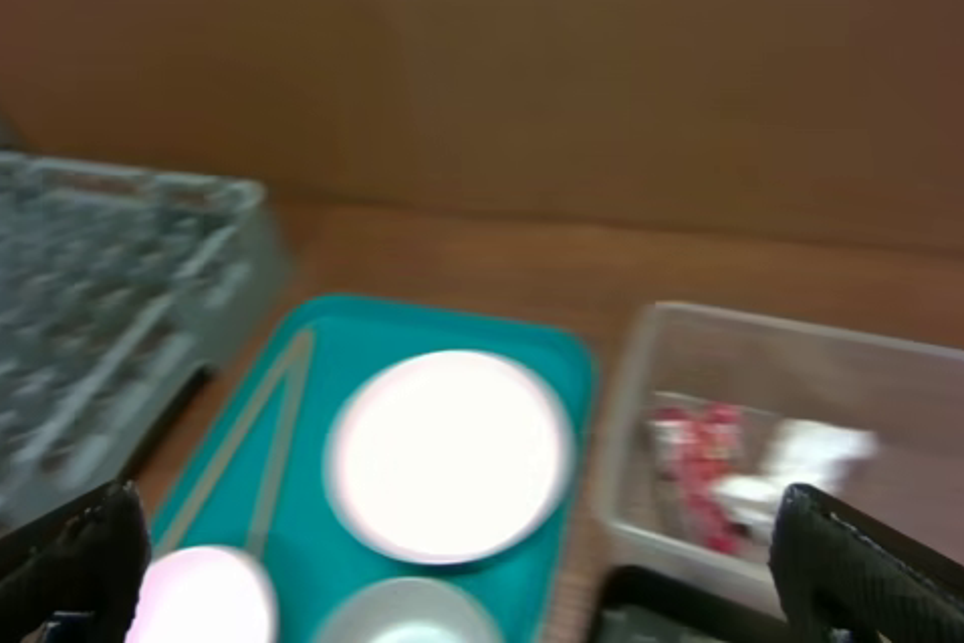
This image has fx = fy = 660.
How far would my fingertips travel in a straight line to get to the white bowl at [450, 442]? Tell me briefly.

Approximately 44.6 cm.

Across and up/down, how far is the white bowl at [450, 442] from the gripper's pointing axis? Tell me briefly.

You'd move 0.7 cm left and 27.0 cm down.

